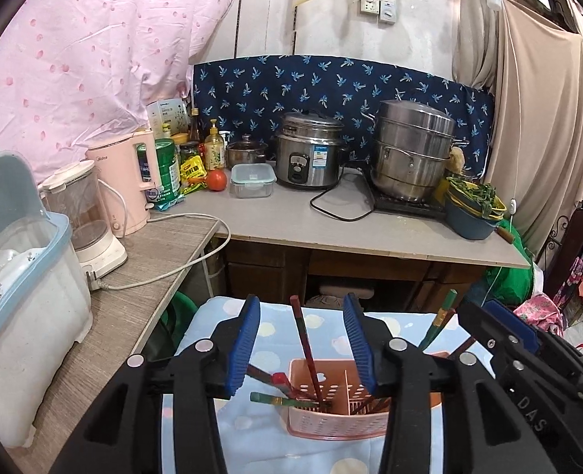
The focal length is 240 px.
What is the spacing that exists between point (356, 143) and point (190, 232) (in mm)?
835

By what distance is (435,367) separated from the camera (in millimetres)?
61

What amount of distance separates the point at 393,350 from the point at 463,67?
135.2 centimetres

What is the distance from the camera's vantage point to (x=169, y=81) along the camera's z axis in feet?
2.528

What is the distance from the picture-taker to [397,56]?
2.714 ft

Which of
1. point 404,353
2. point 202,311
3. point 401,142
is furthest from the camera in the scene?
point 401,142

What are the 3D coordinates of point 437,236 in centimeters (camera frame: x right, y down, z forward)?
(46.0, -0.1, 66.3)

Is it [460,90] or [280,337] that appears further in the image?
[460,90]

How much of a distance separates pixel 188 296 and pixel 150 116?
725 mm

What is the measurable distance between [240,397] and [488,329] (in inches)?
13.40

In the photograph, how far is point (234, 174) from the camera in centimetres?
78.7

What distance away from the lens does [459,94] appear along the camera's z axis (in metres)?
0.766

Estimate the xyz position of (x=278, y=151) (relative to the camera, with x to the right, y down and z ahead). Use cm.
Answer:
(-4.9, -30.6, 82.9)

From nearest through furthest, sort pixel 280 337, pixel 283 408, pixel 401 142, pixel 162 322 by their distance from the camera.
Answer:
pixel 283 408
pixel 280 337
pixel 162 322
pixel 401 142

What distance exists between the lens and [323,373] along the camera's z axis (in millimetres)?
241

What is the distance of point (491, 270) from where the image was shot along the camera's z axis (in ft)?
2.423

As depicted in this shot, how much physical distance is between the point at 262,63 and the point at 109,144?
75.6 cm

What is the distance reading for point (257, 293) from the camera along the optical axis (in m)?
0.889

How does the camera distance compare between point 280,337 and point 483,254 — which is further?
point 483,254

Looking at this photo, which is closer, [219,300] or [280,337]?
[280,337]

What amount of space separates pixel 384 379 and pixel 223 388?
51 mm

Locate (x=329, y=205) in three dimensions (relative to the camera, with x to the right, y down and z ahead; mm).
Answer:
(121, -102, 771)

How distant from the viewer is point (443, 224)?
730 mm
